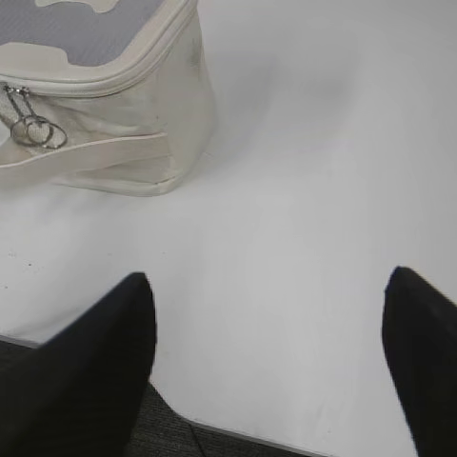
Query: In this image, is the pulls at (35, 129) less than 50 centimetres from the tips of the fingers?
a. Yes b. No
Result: a.
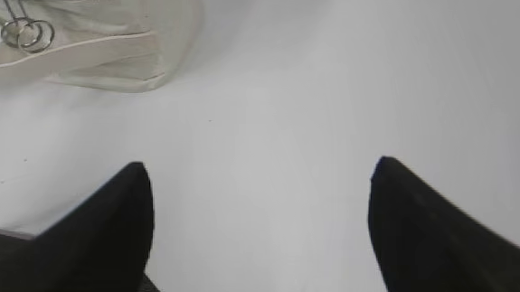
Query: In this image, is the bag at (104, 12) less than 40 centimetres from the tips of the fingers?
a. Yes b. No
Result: a.
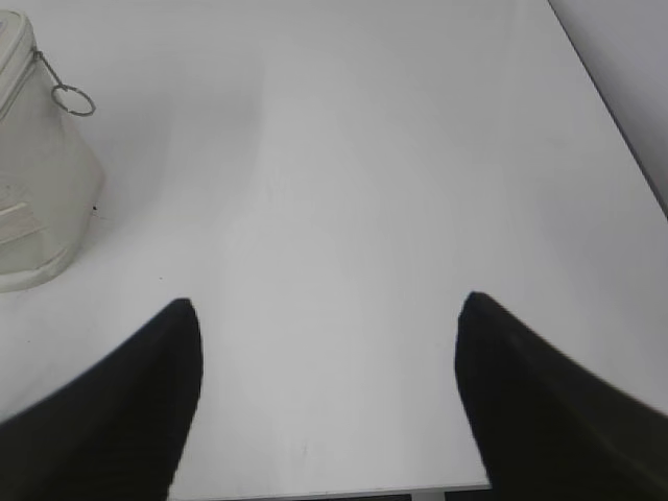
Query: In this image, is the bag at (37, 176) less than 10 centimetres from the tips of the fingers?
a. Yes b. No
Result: b.
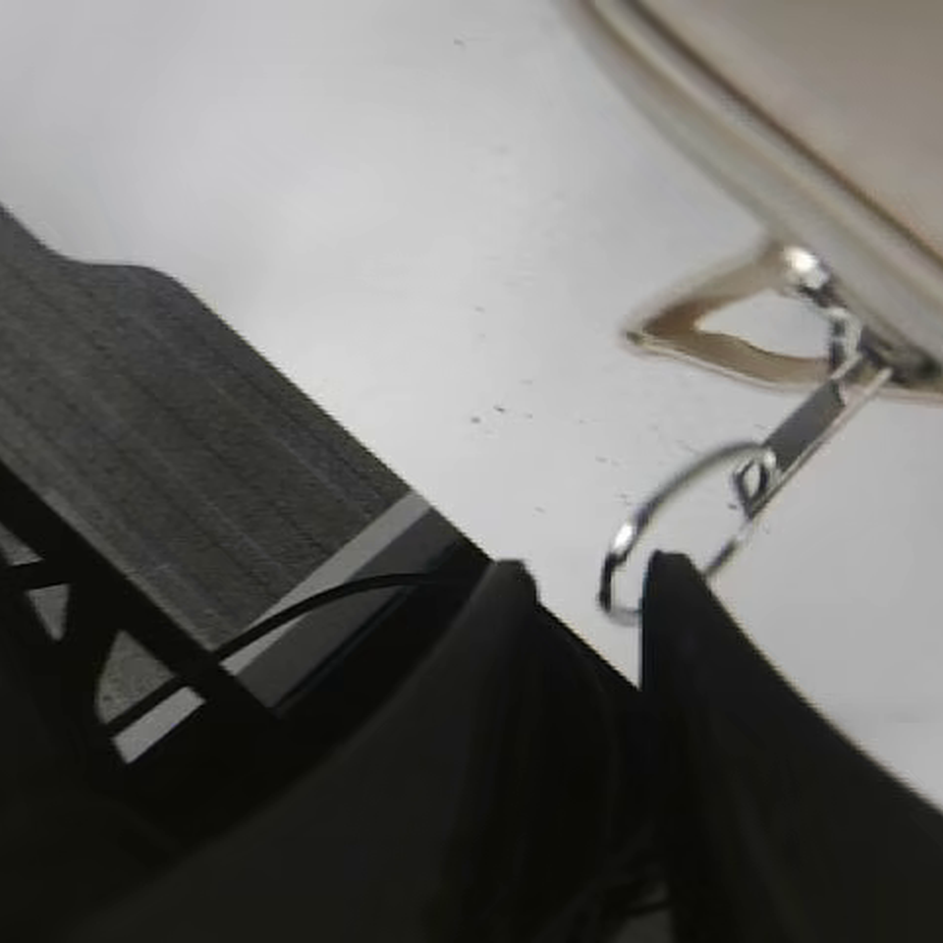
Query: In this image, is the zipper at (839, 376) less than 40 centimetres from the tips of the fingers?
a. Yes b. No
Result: a.
